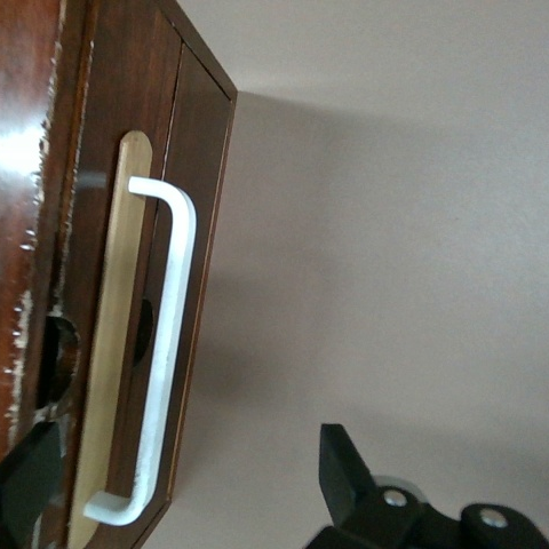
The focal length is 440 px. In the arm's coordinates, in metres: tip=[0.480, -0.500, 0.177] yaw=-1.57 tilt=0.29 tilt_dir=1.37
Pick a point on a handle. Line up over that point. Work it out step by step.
Handle: pixel (113, 509)
Where the gripper would land: (273, 350)
Offset right in the image ≈ -0.051 m
Offset up in the image ≈ -0.049 m
Image right, in the arm's axes = (cos(yaw), sin(yaw)) = (cos(-1.57), sin(-1.57)) = (0.001, -1.000)
Image up, in the arm's axes = (-sin(yaw), cos(yaw)) = (1.000, 0.001)
Move = offset right × image right + offset up × image up = -0.051 × (0.001, -1.000) + (-0.049) × (1.000, 0.001) = (-0.049, 0.051) m
Target = tip + move = (0.480, -0.500) + (-0.049, 0.051) = (0.431, -0.449) m
Distance to move = √((-0.049)² + 0.051²) = 0.071 m
Already lined up (within 0.02 m)? 0.071 ≥ 0.02, so no
